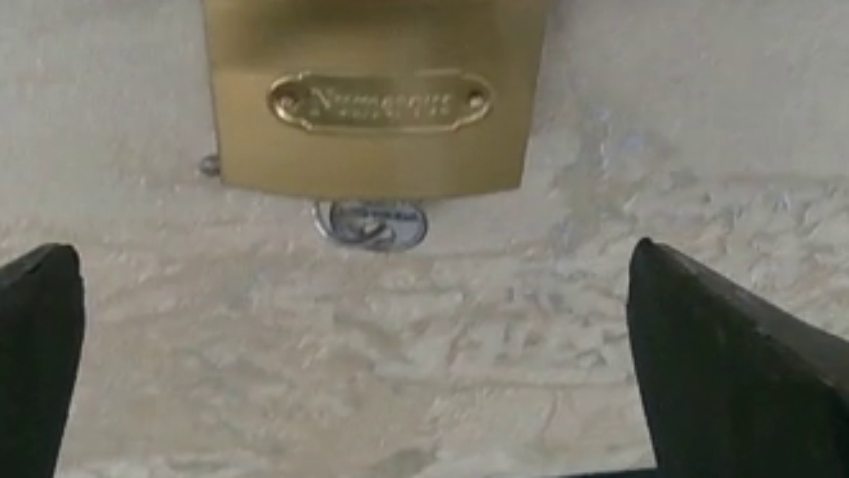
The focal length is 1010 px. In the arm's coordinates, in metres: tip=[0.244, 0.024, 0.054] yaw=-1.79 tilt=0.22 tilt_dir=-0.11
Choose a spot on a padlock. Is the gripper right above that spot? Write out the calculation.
Padlock: pixel (374, 67)
Where the gripper would land: (360, 127)
Gap right in the image: about 0.002 m
Gap up in the image: about 0.013 m
Image right, in the arm's axes = (cos(yaw), sin(yaw)) = (cos(-1.79), sin(-1.79)) = (-0.217, -0.976)
Image up, in the arm's axes = (-sin(yaw), cos(yaw)) = (0.976, -0.217)
Move = gap right * image right + gap up * image up = 0.002 * (-0.217, -0.976) + 0.013 * (0.976, -0.217) = (0.012, -0.005) m
Target = tip + move = (0.244, 0.024) + (0.012, -0.005) = (0.256, 0.019) m
Distance to move = sqrt(0.012^2 + (-0.005)^2) = 0.013 m
Lined up (within 0.02 m)? 0.013 < 0.02, so yes
